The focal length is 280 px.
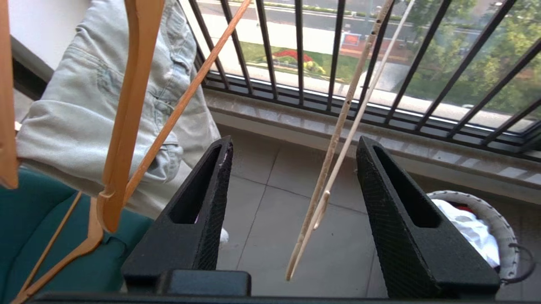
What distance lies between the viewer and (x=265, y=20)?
892 mm

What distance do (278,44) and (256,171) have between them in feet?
2.312

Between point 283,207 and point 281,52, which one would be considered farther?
point 283,207

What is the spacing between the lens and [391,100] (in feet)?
3.592

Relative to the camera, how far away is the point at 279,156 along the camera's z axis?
4.960 ft

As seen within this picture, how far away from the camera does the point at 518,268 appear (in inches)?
35.98

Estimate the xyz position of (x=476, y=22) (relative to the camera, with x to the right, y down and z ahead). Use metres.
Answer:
(0.529, -0.344, 0.699)

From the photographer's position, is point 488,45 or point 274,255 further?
point 274,255

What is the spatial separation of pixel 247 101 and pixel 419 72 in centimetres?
75.8

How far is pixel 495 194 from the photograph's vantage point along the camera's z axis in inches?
48.82

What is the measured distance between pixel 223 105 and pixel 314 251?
0.839 metres

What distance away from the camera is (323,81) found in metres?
1.139

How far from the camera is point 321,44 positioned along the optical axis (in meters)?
0.945

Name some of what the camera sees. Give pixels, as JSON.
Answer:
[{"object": "hanger", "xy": [334, 144]}]

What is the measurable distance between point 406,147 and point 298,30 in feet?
2.240

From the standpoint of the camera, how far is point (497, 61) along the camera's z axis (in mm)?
784

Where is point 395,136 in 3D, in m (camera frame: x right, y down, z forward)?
(0.548, -0.084, 1.198)

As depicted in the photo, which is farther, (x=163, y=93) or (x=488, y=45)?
(x=488, y=45)
